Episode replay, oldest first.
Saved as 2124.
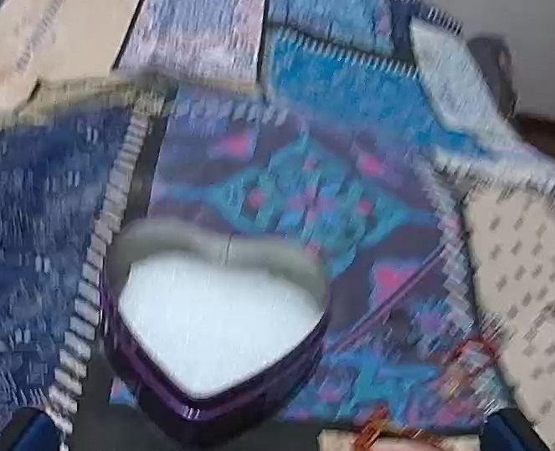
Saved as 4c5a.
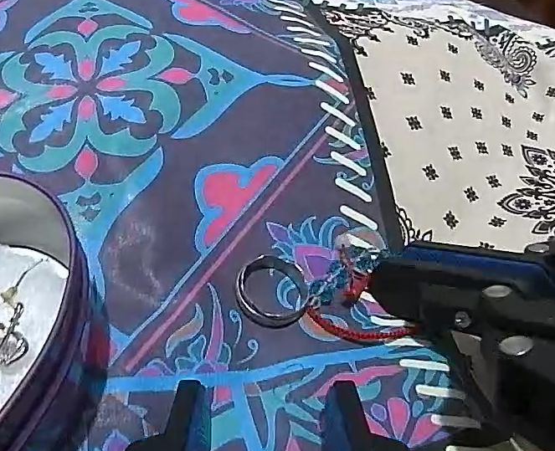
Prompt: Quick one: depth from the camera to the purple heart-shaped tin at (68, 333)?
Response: 3.6 inches

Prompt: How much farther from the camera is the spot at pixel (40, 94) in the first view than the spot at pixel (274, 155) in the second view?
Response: 11.7 inches

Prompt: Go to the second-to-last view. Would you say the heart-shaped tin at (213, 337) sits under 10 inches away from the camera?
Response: yes

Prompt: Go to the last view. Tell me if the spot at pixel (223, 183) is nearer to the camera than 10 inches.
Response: yes

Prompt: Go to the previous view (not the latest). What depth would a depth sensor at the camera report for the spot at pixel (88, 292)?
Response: 8.9 inches

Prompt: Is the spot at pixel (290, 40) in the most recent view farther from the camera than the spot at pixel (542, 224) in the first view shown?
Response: no

